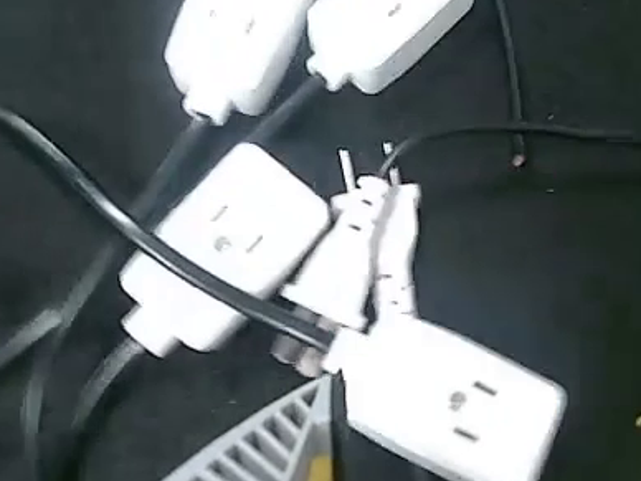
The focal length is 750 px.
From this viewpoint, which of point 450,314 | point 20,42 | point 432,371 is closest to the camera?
point 432,371

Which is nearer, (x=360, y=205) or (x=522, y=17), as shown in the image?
(x=360, y=205)

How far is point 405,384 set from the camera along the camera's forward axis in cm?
17.5

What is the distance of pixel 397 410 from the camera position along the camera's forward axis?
0.570 feet

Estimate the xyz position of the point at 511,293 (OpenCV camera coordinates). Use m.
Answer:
(0.053, 0.015, 0.204)

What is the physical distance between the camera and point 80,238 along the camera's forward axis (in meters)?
0.208

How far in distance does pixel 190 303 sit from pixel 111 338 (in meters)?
0.027

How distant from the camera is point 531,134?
21.7cm

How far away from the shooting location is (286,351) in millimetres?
198

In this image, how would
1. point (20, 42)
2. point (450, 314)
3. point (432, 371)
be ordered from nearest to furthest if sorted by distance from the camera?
point (432, 371), point (450, 314), point (20, 42)

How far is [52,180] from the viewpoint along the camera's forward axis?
21.3cm

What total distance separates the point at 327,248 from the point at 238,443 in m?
0.091

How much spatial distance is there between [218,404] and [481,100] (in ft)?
0.374

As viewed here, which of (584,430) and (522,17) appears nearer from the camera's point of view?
(584,430)

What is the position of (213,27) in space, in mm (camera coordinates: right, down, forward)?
(-28, -57, 207)

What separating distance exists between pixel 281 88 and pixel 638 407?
13.3cm

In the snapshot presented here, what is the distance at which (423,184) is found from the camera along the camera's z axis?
0.213 m

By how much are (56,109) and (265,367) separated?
9.4cm

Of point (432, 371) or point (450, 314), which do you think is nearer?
point (432, 371)

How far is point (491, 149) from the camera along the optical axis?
21.5 cm

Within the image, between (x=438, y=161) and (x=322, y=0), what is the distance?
0.179 feet

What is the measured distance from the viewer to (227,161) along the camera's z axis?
0.192 meters

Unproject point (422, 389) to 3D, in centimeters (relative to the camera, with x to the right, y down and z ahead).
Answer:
(2.4, 3.5, 17.5)
